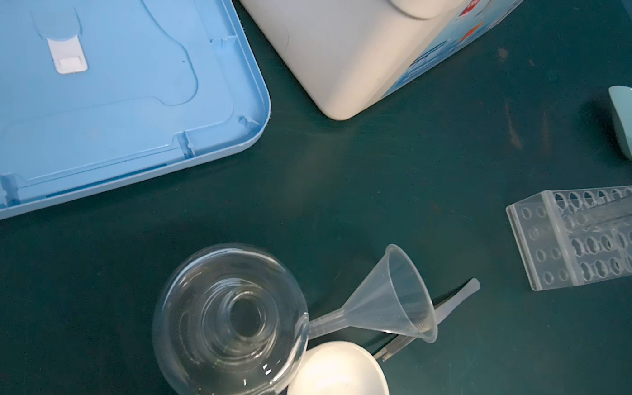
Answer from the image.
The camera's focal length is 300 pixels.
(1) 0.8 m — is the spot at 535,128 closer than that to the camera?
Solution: yes
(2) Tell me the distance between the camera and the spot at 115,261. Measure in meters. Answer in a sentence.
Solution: Seen from the camera, the spot at 115,261 lies at a depth of 0.168 m.
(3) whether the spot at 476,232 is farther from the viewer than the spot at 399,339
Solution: yes
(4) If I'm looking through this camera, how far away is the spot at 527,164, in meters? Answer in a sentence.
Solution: The distance from the camera to the spot at 527,164 is 0.331 m.
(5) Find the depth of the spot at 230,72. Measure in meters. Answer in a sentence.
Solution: The depth of the spot at 230,72 is 0.234 m.
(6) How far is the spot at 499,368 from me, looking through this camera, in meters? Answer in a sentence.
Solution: Looking through the camera, the spot at 499,368 is about 0.241 m away.
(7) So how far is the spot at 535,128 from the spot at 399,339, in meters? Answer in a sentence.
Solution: From the spot at 535,128 to the spot at 399,339 it is 0.268 m.
